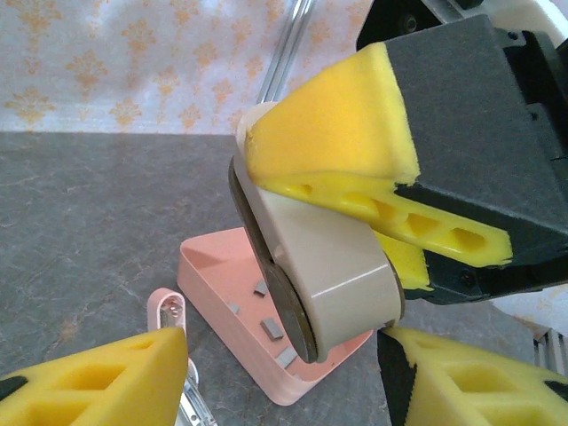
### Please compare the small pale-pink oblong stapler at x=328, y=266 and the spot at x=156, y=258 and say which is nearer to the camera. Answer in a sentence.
Comparing the small pale-pink oblong stapler at x=328, y=266 with the spot at x=156, y=258, the nearer to the camera is the small pale-pink oblong stapler at x=328, y=266.

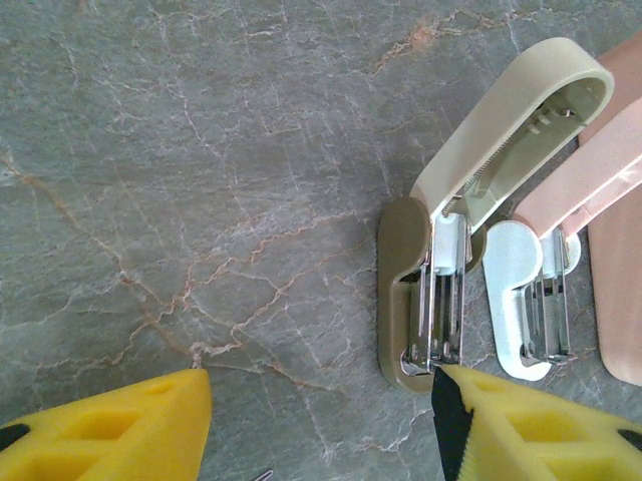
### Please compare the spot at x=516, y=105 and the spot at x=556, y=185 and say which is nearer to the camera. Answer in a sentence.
Comparing the spot at x=516, y=105 with the spot at x=556, y=185, the nearer to the camera is the spot at x=516, y=105.

